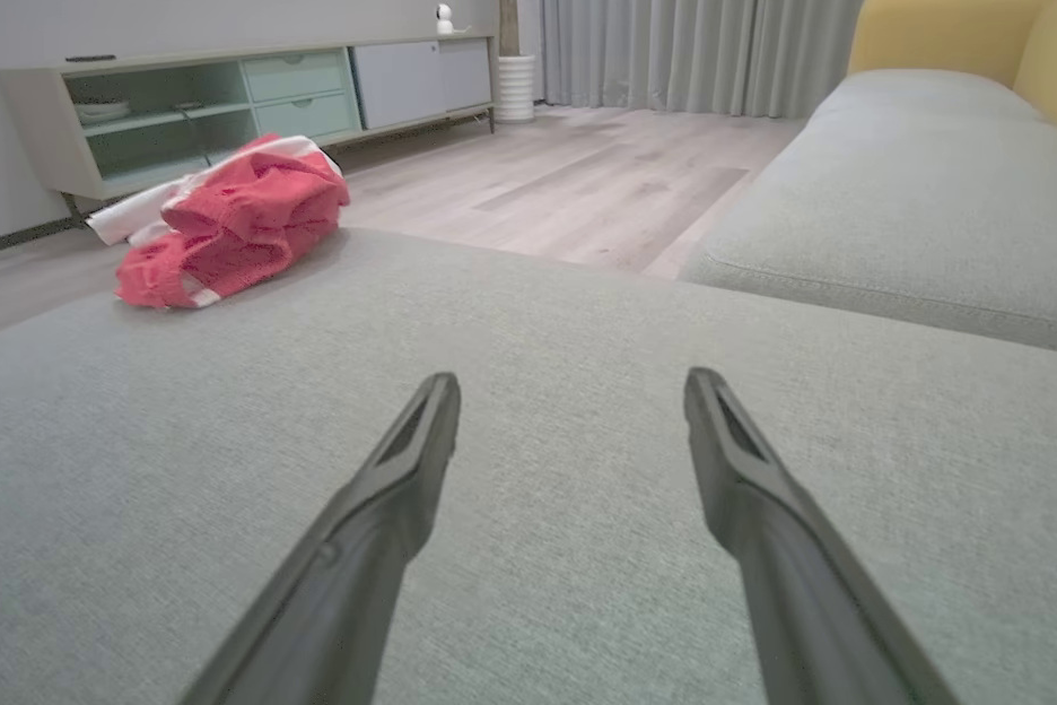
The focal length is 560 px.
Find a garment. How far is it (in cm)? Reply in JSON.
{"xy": [249, 211], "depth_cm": 42.2}
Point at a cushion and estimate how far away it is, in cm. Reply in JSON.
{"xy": [926, 217], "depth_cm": 58.4}
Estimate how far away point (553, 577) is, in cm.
20.0
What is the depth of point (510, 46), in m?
3.36
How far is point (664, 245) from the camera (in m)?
1.57
